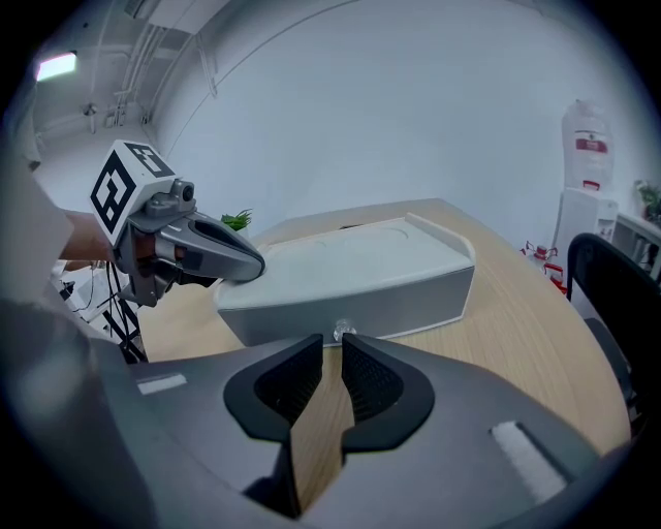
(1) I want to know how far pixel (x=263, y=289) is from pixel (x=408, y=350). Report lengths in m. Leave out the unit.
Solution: 0.126
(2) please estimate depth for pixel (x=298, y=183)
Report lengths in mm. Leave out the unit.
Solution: 910
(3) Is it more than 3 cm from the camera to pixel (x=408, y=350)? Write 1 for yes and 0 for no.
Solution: 1
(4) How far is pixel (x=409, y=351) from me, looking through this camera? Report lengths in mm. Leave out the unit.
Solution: 74
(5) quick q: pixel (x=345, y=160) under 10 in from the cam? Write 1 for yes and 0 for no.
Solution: 0
